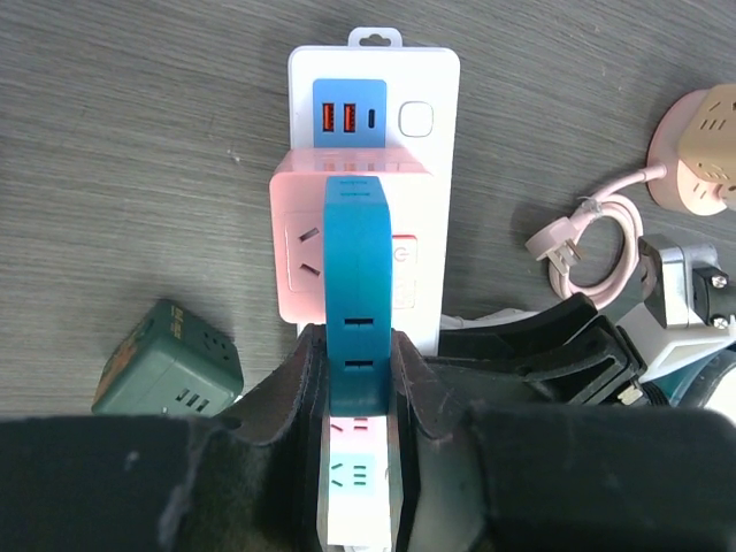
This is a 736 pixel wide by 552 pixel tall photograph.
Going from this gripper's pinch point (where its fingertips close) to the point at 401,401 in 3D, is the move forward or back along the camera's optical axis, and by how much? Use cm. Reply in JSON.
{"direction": "back", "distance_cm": 6.5}

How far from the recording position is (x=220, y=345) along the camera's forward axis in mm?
271

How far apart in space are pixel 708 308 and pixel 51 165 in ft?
1.07

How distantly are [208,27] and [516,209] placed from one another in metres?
0.24

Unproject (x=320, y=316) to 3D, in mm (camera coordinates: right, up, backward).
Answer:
(-19, -15, -179)

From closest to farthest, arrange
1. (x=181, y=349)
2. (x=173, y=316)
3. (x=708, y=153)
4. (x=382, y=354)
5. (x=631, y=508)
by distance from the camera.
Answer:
(x=631, y=508) < (x=382, y=354) < (x=181, y=349) < (x=173, y=316) < (x=708, y=153)

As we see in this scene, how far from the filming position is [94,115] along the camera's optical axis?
23.1cm

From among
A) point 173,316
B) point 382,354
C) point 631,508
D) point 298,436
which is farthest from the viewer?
point 173,316

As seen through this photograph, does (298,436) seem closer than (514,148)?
Yes

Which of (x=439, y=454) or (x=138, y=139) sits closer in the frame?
(x=439, y=454)

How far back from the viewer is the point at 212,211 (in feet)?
0.88

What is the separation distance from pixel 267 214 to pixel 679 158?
0.32m

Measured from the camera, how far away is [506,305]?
0.37m

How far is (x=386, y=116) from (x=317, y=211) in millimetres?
63

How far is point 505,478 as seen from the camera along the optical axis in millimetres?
35

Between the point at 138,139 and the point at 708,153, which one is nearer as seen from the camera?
the point at 138,139

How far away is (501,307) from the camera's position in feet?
1.22

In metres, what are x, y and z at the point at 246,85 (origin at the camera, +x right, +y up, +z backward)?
(-0.069, 0.108, -0.252)

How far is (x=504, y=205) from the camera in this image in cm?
33.9

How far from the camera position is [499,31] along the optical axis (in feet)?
0.96

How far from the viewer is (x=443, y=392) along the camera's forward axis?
0.09 metres

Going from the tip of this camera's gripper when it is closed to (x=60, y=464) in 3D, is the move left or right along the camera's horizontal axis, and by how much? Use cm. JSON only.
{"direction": "left", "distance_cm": 1.8}

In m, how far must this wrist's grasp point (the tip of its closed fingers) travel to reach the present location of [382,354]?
0.03

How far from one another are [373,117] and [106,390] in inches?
7.40

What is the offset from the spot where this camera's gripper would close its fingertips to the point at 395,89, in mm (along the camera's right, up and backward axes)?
(14, 100, -44)

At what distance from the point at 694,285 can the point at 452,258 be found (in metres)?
0.16

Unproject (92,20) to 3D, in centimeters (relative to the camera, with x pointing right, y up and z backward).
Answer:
(-13.5, 12.6, -21.8)
